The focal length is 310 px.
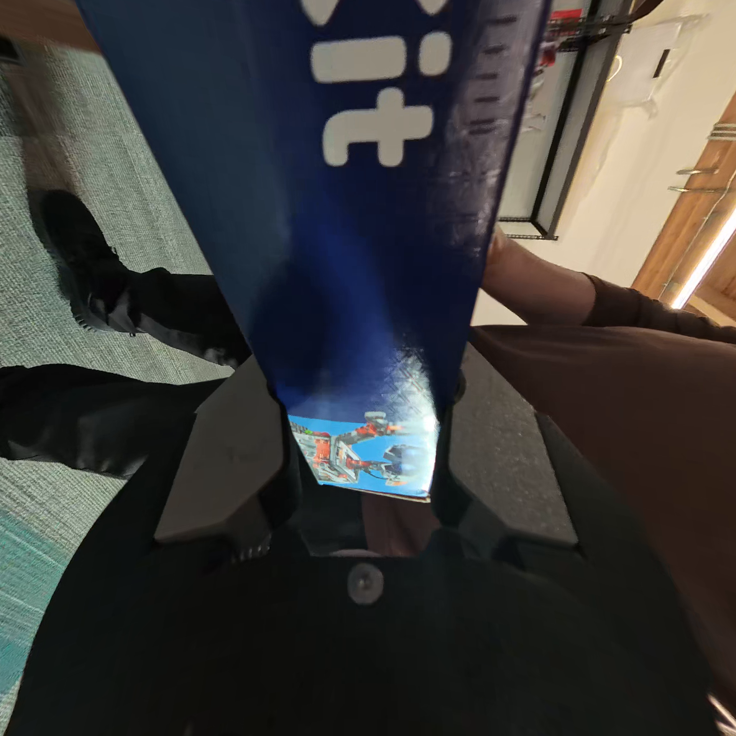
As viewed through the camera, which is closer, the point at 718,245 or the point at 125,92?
the point at 125,92

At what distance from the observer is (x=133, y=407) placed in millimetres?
441

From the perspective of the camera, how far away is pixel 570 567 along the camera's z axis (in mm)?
56

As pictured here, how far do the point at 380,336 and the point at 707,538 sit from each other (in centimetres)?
30.9

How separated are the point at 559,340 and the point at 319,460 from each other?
0.342m

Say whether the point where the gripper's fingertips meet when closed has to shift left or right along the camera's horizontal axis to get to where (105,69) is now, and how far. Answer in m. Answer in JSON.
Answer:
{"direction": "left", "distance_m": 0.602}

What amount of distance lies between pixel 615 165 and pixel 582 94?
2.521 ft

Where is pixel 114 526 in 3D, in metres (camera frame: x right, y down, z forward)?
(-0.050, 0.031, 0.061)

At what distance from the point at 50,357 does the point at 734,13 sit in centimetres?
419.6

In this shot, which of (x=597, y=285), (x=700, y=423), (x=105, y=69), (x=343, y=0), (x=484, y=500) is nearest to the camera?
(x=343, y=0)

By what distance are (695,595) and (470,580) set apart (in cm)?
28.8

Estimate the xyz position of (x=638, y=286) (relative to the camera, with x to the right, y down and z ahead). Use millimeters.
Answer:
(2784, -842, 3179)

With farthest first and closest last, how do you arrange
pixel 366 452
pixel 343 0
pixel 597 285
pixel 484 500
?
1. pixel 597 285
2. pixel 366 452
3. pixel 484 500
4. pixel 343 0

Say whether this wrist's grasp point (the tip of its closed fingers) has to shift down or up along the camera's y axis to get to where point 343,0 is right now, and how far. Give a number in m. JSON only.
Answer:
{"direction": "up", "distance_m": 0.031}

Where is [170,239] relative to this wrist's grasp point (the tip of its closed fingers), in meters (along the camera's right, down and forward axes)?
(-0.596, -0.374, 0.781)

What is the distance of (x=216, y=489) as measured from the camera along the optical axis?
6.8 centimetres

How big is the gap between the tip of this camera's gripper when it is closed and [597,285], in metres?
0.416

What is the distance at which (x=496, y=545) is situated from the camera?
0.207 feet

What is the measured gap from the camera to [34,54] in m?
0.585

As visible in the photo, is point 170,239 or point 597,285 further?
point 170,239

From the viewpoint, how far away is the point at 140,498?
0.218 feet

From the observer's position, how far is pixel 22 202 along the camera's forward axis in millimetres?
589

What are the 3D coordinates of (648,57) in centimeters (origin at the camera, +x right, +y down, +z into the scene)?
(176.4, -195.0, 194.0)

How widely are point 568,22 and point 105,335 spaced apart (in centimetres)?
292.7

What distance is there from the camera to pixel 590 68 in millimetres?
2133

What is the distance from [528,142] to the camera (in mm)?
2677

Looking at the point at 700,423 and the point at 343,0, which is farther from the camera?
the point at 700,423
